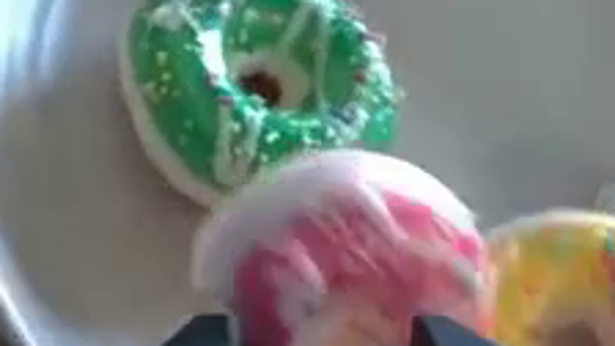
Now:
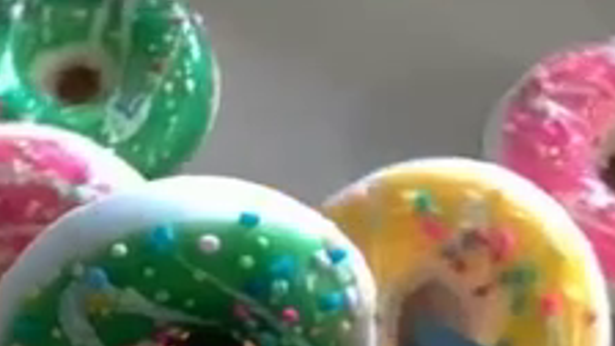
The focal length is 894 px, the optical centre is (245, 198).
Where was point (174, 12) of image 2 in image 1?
[363, 31]
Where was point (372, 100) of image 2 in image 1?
[500, 157]
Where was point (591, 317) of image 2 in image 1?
out of view
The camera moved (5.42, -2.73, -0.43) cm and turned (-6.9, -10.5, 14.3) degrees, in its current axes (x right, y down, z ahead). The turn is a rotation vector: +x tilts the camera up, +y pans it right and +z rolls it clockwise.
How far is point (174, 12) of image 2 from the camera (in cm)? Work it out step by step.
Same point in image 1: (363, 31)
Lens distortion: small
Corrected for the turn = (363, 31) rotated by (6.9, 10.5, -14.3) degrees = (478, -139)
Parallax in x = 478 - 174 = 304 px
Pixels from centre = 478 - 245 = 233 px
Depth = (focal length * move right - pixels from centre * move ahead) / parallax = (894 * 5.42 - 233 * (-0.43)) / 304 = (4845.48 - (-100.19)) / 304 = 4945.67 / 304 = 16.3 cm
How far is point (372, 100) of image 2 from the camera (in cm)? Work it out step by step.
Same point in image 1: (500, 157)
Lens distortion: small
Corrected for the turn = (500, 157) rotated by (6.9, 10.5, -14.3) degrees = (660, -48)
Parallax in x = 660 - 372 = 288 px
Pixels from centre = 660 - 245 = 415 px
Depth = (focal length * move right - pixels from centre * move ahead) / parallax = (894 * 5.42 - 415 * (-0.43)) / 288 = (4845.48 - (-178.45)) / 288 = 5023.93 / 288 = 17.4 cm
